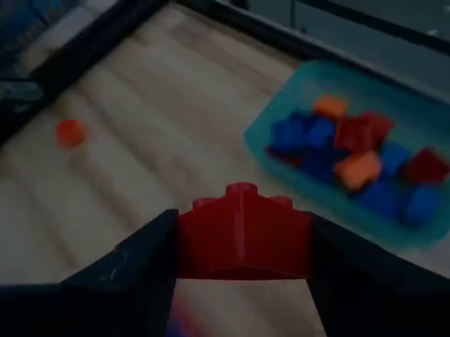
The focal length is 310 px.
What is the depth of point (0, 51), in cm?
54.2
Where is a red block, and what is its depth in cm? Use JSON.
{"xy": [244, 230], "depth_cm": 7.7}
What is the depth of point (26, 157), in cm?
46.2
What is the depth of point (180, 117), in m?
0.422
